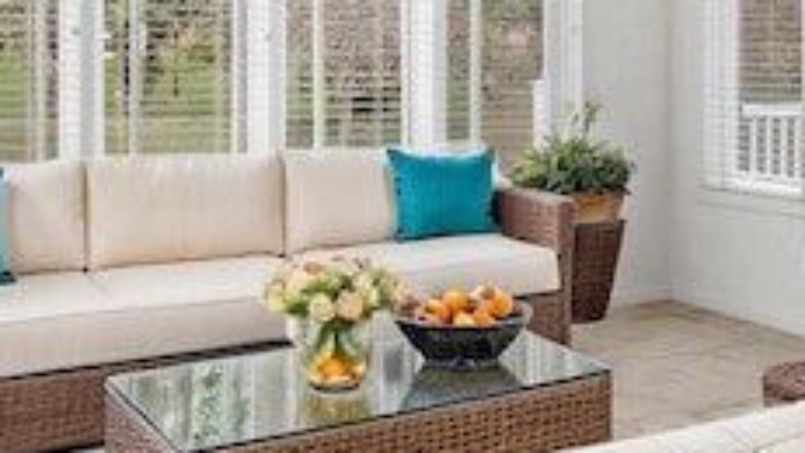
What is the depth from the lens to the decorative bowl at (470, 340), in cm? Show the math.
Edges: (400, 333), (529, 319)
Real size across the view ≈ 32.3 cm
Size in the image = sqrt((529 - 400)^2 + (333 - 319)^2) = 130 px
Focal length ≈ 1230 px
Distance from the camera = focal length * real size / size in the image = 1230 * 32.3 / 130 = 305.6 cm
